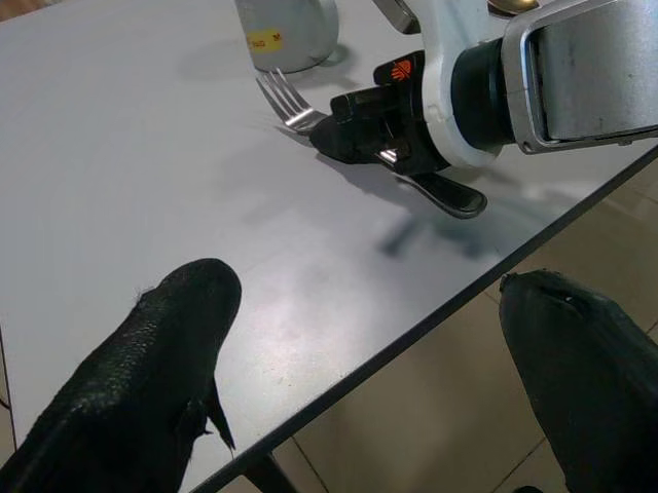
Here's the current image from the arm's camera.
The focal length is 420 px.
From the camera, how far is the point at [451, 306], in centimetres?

I'd say 22.1 cm.

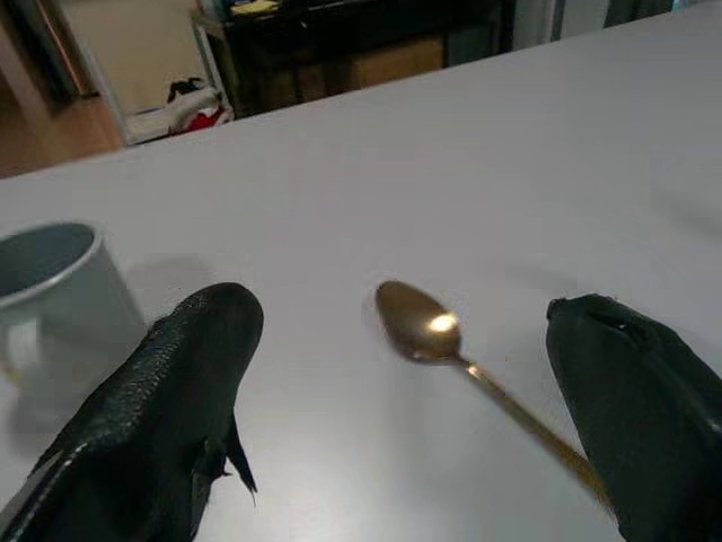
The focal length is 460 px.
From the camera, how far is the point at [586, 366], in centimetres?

I'd say 8.8 cm.

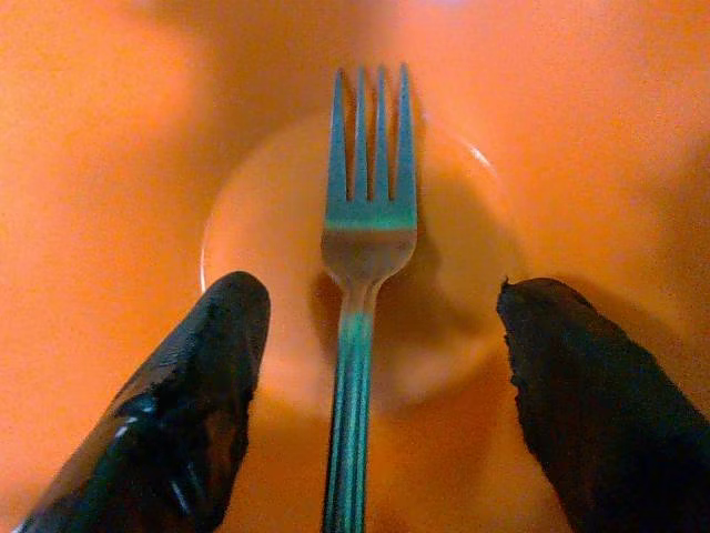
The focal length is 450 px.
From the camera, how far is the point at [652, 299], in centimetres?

I'd say 9.8 cm.

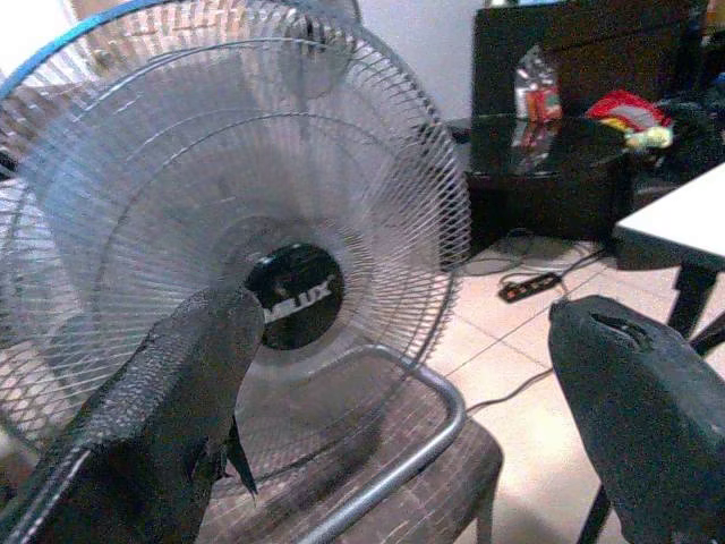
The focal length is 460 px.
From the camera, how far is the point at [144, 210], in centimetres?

I'd say 27.6 cm.

